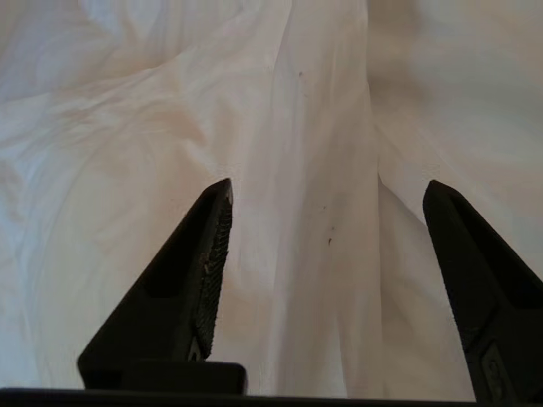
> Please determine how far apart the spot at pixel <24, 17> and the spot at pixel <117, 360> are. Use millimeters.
I get 517 mm.
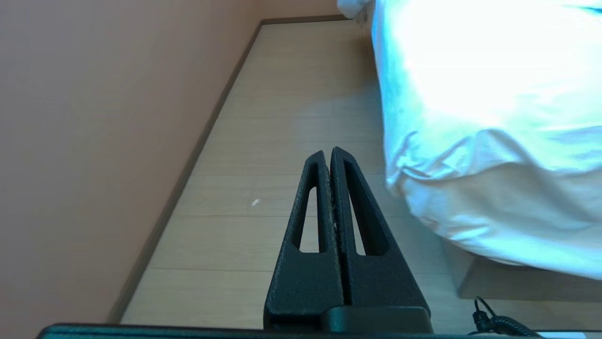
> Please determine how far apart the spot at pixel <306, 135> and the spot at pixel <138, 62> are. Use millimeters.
I get 669 mm.
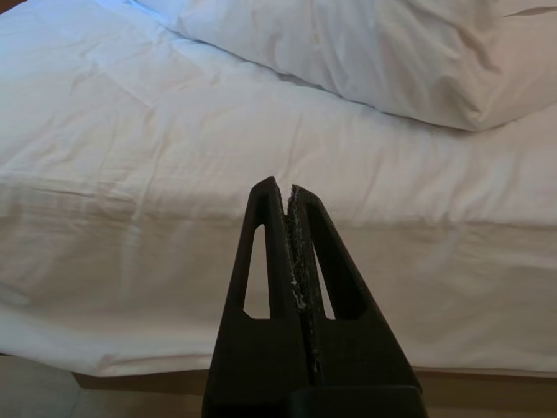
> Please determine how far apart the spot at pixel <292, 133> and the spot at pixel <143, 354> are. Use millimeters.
I get 325 mm.
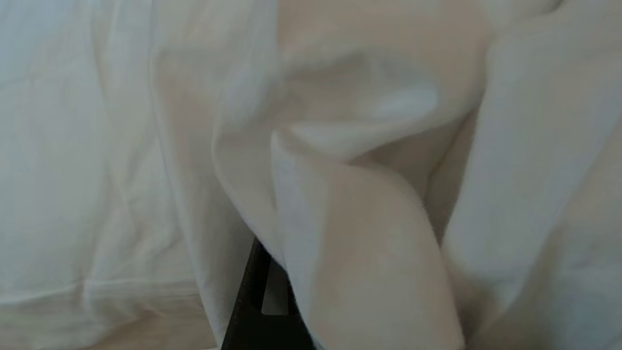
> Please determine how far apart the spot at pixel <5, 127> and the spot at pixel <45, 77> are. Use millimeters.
I get 45 mm.
